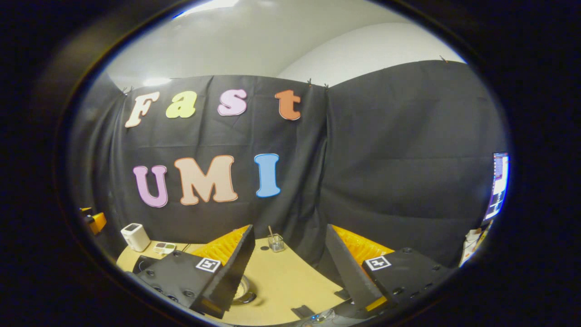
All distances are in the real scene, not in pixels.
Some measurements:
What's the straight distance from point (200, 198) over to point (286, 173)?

Approximately 60.1 cm.

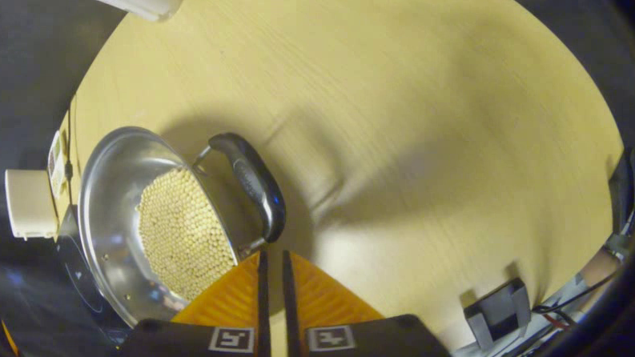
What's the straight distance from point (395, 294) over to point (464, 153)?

Approximately 13.1 cm.

